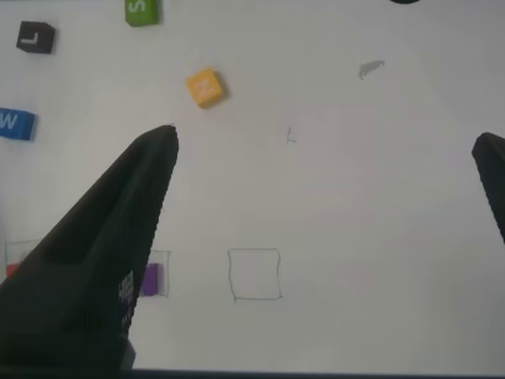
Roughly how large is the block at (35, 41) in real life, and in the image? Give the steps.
True size: about 3.1 cm
Edge pixels: (34, 53), (37, 23)
Apparent size = sqrt((37 - 34)^2 + (53 - 23)^2) = 30 px
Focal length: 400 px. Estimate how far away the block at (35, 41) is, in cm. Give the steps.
Depth = focal length * true size / apparent size = 400 * 3.1 / 30 = 41.3 cm
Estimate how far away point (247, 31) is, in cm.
42.1
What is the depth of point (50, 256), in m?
0.081
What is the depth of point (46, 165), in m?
0.418
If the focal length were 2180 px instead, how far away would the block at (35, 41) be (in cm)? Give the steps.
Depth = focal length * true size / apparent size = 2180 * 3.1 / 30 = 225.3 cm
